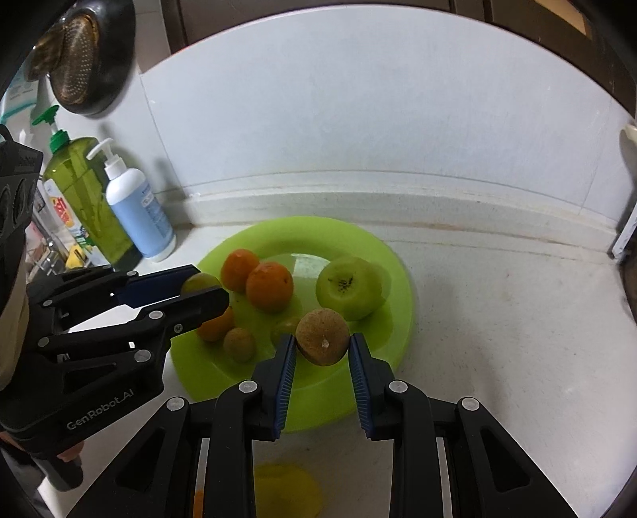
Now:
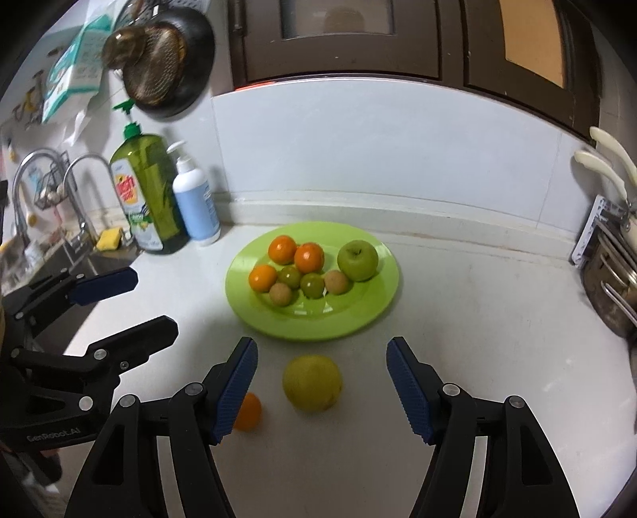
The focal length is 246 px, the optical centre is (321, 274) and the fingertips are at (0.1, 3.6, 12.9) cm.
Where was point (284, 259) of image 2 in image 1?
[241, 289]
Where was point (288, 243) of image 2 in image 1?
[245, 264]
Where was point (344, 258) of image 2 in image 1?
[325, 291]
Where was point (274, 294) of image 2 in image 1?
[230, 346]
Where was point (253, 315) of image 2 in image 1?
[200, 378]
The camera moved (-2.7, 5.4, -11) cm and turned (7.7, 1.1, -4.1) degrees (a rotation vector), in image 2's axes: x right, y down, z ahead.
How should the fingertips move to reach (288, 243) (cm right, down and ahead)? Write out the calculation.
In image 1: (245, 264)
Lens distortion: small
Corrected for the turn = (245, 264) rotated by (-7.7, -1.1, 4.1) degrees = (239, 292)
Shift in x = 239 − 288 = -49 px
Pixels from centre = 239 − 321 = -82 px
Depth = (focal length × move right − pixels from centre × move ahead) ÷ shift = (246 × (-2.7) − (-82) × (-11)) ÷ (-49) = (-664.2 − 902) ÷ (-49) = -1566.2 ÷ (-49) = 32.0 cm
Right of the camera = (x − centre x) × depth ÷ focal length = (288 − 321) × 32.0 ÷ 246 = -4.3 cm
Down from the camera = (y − centre y) × depth ÷ focal length = (243 − 274) × 32.0 ÷ 246 = -4.0 cm
Offset = (right, down, depth) − fingertips = (-4.3, -4.0, 32.0) − (0.1, 3.6, 12.9) = (-4.4, -7.6, 19.1) cm
Between the fingers? no
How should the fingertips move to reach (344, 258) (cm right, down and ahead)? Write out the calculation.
In image 1: (325, 291)
Lens distortion: small
Corrected for the turn = (325, 291) rotated by (-7.7, -1.1, 4.1) degrees = (318, 325)
Shift in y = 325 − 258 = 67 px
Pixels from centre = 325 − 274 = 51 px
Depth = (focal length × move down − pixels from centre × move ahead) ÷ shift = (246 × 5.4 − 51 × (-11)) ÷ 67 = (1328.4 − (-561)) ÷ 67 = 1889.4 ÷ 67 = 28.2 cm
Right of the camera = (x − centre x) × depth ÷ focal length = (344 − 321) × 28.2 ÷ 246 = 2.6 cm
Down from the camera = (y − centre y) × depth ÷ focal length = (258 − 274) × 28.2 ÷ 246 = -1.8 cm
Offset = (right, down, depth) − fingertips = (2.6, -1.8, 28.2) − (0.1, 3.6, 12.9) = (2.5, -5.4, 15.3) cm
Between the fingers? no
